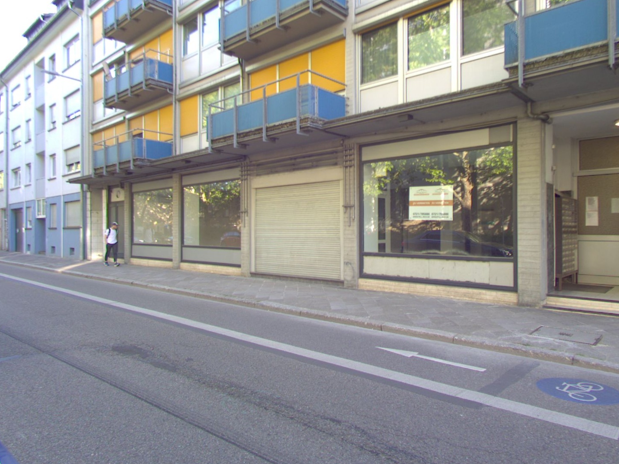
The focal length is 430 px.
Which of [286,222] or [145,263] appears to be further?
[145,263]

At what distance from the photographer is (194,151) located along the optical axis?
1495cm

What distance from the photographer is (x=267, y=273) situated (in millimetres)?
12439

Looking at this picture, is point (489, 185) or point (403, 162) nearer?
point (403, 162)

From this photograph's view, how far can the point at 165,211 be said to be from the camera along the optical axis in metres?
19.5

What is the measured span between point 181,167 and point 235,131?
16.2 ft

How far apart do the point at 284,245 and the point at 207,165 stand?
4.39m

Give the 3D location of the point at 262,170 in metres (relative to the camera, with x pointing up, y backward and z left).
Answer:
(1.75, -12.47, 1.37)

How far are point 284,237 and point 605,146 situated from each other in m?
7.82

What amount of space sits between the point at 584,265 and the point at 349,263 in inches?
200

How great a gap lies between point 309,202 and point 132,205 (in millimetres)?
10270

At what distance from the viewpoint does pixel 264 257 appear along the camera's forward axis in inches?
492

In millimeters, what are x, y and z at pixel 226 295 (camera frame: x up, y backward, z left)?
(-1438, -10034, 1921)

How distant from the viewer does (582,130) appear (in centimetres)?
863

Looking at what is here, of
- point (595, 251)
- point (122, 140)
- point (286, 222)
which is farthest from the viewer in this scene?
point (122, 140)

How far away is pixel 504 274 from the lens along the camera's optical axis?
25.8 feet

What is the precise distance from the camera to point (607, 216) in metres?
8.71

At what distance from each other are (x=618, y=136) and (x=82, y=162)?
21643 mm

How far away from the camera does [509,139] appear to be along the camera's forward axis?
7797mm

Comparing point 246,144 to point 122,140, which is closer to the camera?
point 246,144

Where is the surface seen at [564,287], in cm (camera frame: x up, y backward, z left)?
(-102, -800, -482)

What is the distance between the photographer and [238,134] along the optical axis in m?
10.9

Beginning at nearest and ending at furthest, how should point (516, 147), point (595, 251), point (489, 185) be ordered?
1. point (516, 147)
2. point (595, 251)
3. point (489, 185)
